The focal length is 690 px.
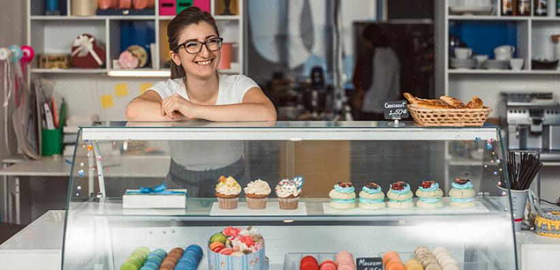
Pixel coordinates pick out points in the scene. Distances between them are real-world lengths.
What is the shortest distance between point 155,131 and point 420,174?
0.95 metres

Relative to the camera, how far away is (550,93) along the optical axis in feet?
17.3

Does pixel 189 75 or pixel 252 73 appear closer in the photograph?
pixel 189 75

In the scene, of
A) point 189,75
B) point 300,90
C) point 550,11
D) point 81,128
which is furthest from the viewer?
point 300,90

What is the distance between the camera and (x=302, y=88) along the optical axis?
304 inches

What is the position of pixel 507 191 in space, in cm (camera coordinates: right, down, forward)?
(76, 19, 231)

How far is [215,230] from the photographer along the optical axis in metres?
2.50

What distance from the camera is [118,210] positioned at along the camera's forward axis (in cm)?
238

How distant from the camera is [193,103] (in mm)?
2510

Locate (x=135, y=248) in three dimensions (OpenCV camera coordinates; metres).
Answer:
(-0.52, 0.41, 2.51)

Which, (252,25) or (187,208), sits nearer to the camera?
(187,208)

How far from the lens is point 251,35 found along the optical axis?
25.8ft

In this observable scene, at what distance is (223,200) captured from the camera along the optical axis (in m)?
2.39

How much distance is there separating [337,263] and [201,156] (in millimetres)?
612

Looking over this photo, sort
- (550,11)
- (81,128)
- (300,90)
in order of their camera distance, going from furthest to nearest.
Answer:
(300,90) > (550,11) > (81,128)

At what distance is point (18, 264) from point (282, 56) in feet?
18.4

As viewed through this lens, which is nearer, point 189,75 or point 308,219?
point 308,219

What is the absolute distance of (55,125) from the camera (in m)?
5.19

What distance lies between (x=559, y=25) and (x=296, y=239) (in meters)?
3.84

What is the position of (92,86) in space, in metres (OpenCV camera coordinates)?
(-1.49, -0.38, 5.49)

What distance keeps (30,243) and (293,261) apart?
970 mm

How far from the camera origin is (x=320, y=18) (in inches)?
313

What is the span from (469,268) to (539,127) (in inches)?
115
